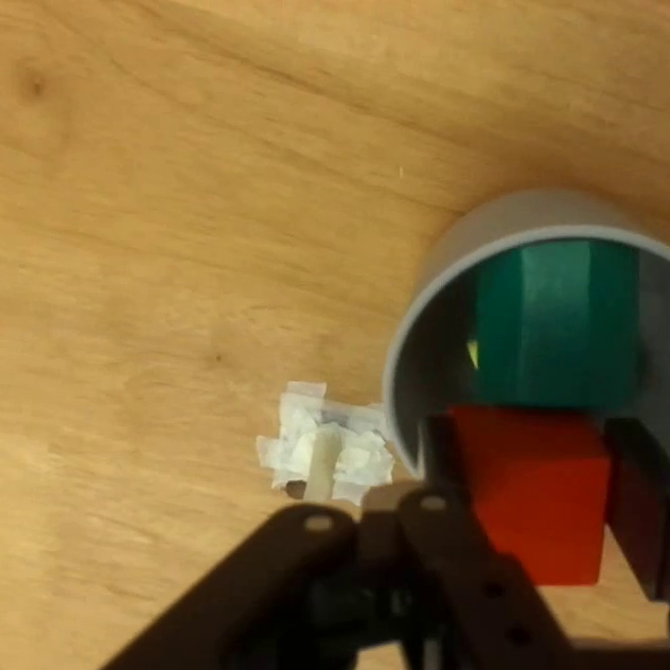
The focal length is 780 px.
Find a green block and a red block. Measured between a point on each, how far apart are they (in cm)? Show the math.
Green block: at (558, 288), depth ≈ 16.6 cm
Red block: at (534, 456), depth ≈ 15.6 cm
Difference across the image ≈ 3.6 cm
Depth difference = 16.6 - 15.6 = 1.0 cm
Straight-line distance = √(difference across the image² + depth difference²) = √(3.6² + 1.0²) = 3.7 cm
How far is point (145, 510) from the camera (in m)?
0.289
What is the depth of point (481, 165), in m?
0.221
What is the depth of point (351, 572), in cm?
11.7
